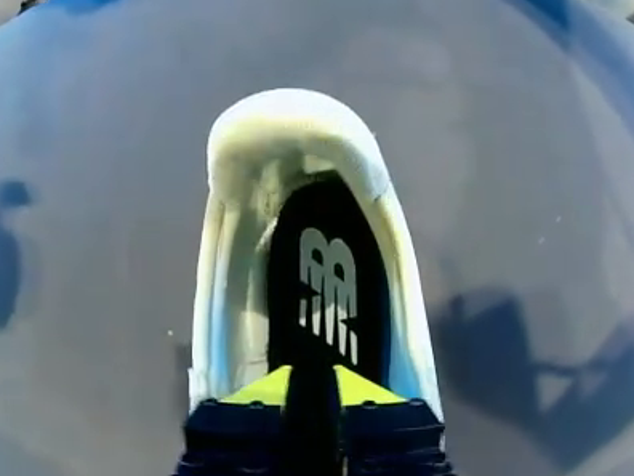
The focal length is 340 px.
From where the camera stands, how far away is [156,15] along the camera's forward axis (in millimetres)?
223

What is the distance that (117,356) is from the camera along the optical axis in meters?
0.184

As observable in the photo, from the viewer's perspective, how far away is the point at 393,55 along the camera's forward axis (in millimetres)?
210

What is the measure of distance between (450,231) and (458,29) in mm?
165

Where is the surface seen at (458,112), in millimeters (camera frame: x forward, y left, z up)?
(203, -95, 84)

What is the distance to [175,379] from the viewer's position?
7.17 inches

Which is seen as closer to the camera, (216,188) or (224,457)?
(224,457)

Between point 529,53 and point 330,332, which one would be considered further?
point 529,53

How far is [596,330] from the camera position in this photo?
17.9 centimetres

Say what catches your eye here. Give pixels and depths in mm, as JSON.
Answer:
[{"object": "black insole", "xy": [321, 279], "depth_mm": 128}]

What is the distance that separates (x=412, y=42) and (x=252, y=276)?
0.205m

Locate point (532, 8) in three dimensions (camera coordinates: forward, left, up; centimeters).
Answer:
(21.9, -20.7, 21.9)

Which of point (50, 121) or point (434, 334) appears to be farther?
point (50, 121)

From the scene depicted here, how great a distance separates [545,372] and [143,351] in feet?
0.864

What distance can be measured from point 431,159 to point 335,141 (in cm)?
13.8

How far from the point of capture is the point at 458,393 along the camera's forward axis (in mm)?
177

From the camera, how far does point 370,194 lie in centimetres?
9.2

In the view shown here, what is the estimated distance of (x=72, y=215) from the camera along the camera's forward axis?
19.9 cm
